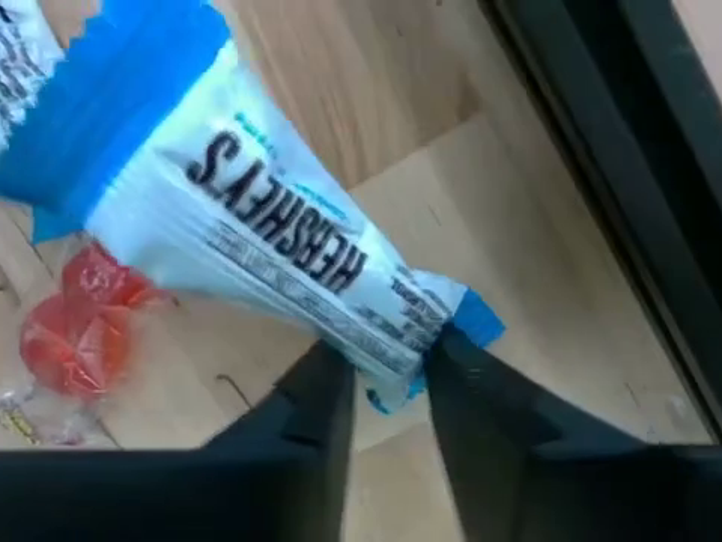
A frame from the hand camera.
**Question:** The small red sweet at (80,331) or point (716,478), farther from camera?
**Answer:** small red sweet at (80,331)

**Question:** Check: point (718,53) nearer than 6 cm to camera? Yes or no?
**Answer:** no

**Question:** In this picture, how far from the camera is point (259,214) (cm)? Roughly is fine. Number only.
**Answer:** 8

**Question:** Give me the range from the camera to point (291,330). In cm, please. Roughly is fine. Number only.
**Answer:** 11

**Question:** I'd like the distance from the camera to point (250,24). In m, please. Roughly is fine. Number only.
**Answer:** 0.10

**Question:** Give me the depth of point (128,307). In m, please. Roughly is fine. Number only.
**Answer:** 0.11

